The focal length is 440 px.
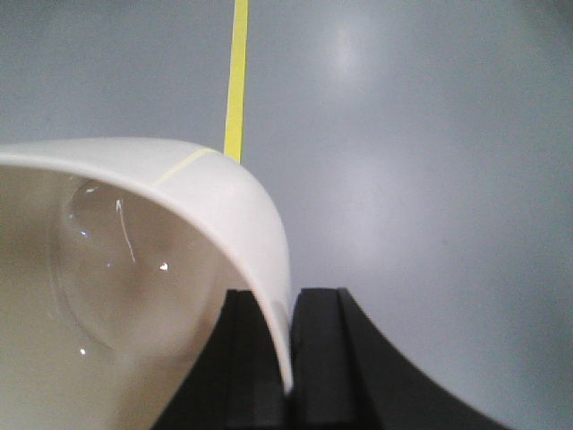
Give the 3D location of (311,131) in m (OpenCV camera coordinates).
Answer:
(0.082, -0.226, 1.444)

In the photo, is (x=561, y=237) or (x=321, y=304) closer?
(x=321, y=304)

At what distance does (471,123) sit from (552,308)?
625 millimetres

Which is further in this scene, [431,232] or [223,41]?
[223,41]

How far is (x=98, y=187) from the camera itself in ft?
0.56

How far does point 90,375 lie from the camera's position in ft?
0.59

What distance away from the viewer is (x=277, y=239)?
0.435 ft

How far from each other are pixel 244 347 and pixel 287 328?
0.037 feet

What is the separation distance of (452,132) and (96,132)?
1.15 meters

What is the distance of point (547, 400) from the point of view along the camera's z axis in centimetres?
99.9

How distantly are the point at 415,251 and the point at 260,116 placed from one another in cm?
67.3

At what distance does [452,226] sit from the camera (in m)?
1.24

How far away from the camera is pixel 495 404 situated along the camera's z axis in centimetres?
100.4

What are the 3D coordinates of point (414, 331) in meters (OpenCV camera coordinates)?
(0.310, 0.317, 1.071)

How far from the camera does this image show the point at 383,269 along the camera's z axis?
116.0cm

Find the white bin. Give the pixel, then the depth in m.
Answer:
[135,268], 0.185 m

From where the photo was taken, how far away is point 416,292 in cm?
112.4

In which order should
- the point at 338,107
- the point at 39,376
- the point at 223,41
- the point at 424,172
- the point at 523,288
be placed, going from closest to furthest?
the point at 39,376 < the point at 523,288 < the point at 424,172 < the point at 338,107 < the point at 223,41
